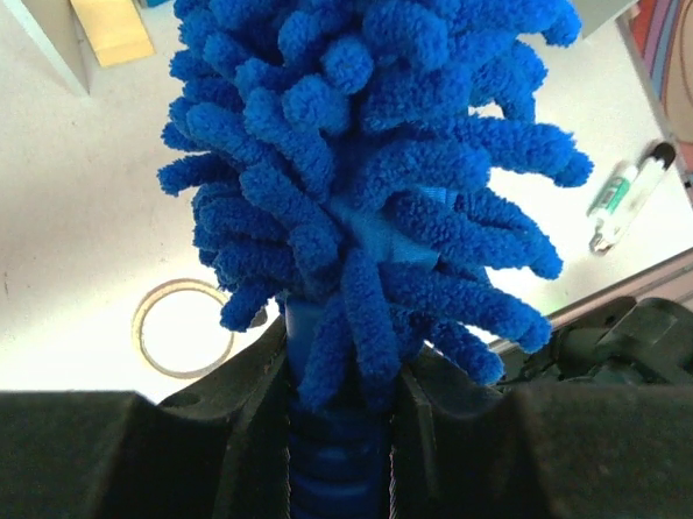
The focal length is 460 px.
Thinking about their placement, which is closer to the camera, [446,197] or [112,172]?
[446,197]

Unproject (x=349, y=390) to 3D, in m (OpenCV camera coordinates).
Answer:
(0.001, 0.027, 0.096)

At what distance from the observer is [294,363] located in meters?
0.10

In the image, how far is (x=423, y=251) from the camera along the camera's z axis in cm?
9.4

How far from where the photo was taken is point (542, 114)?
526mm

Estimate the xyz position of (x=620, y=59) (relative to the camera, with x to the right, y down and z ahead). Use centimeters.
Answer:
(33.9, -24.7, 56.2)

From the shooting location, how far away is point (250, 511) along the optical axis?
67mm

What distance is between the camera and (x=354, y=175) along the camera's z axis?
0.09m

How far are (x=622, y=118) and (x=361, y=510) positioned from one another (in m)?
0.61

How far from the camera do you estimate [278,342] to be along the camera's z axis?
0.358 ft

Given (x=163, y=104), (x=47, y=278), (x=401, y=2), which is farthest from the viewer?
(x=163, y=104)

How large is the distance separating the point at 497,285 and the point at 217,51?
44.6cm

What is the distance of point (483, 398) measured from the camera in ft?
0.25

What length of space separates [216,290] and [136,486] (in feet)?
1.30

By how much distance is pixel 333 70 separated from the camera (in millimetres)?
78

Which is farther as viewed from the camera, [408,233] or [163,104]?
[163,104]

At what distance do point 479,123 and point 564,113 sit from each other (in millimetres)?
529
